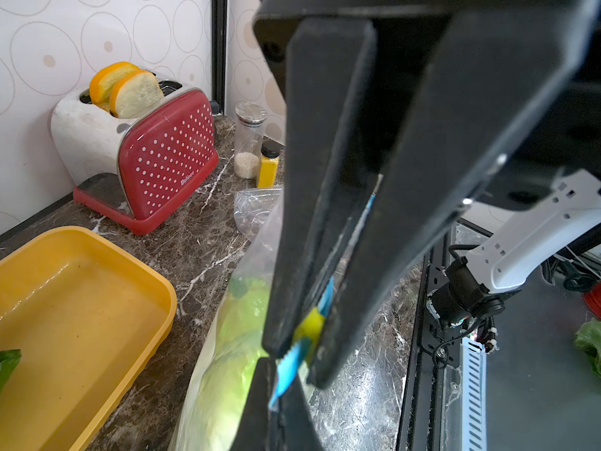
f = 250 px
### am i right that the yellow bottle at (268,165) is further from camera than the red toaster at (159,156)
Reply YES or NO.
YES.

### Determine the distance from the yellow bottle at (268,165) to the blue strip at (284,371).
52.8 cm.

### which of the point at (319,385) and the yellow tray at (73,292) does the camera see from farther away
The yellow tray at (73,292).

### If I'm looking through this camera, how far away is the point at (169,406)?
32.8 cm.

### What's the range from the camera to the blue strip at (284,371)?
7.4 cm.

